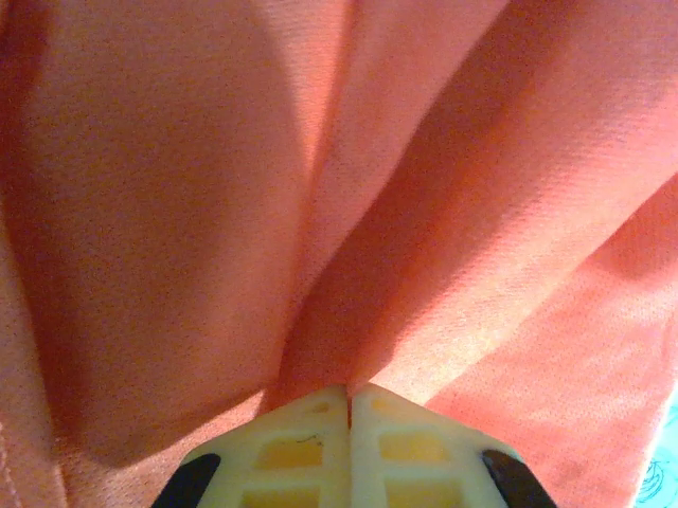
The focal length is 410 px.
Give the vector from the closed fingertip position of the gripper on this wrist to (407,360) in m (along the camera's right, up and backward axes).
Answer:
(0.013, 0.010, -0.003)

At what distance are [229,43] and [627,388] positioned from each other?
0.136m

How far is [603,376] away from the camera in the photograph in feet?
0.384

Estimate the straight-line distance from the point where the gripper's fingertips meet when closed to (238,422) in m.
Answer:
0.029

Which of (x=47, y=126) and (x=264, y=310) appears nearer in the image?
(x=47, y=126)

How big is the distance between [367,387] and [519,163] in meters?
0.057

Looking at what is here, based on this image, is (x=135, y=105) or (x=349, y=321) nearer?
(x=135, y=105)

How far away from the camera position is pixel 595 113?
0.081 m

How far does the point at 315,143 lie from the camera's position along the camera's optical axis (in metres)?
0.089

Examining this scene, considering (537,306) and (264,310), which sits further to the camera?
(537,306)

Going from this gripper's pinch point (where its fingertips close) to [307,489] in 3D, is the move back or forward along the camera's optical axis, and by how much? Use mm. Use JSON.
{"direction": "back", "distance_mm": 36}

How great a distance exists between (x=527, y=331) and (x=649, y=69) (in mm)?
69

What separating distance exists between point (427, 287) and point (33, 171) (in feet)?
0.260

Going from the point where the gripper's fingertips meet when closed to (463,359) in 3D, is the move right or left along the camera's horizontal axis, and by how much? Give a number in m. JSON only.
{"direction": "right", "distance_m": 0.030}

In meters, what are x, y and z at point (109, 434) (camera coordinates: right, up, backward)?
(-0.050, -0.038, -0.087)

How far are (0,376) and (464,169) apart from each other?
10.1cm

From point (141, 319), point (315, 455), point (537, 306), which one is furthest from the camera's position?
point (537, 306)

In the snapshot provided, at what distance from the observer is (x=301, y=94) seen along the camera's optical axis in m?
0.082

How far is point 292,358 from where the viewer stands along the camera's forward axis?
4.03 inches

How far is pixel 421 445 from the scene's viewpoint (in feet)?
0.216

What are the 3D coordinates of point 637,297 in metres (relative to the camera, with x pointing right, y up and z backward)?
(0.081, -0.012, -0.112)

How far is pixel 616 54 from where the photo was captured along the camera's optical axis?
0.263ft

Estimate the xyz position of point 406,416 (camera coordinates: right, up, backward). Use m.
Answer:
(0.012, -0.029, -0.074)

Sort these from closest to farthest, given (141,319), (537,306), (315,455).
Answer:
(315,455) → (141,319) → (537,306)

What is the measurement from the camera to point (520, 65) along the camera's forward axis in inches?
3.41

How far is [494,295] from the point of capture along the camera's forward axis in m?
0.096

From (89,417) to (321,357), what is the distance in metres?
0.051
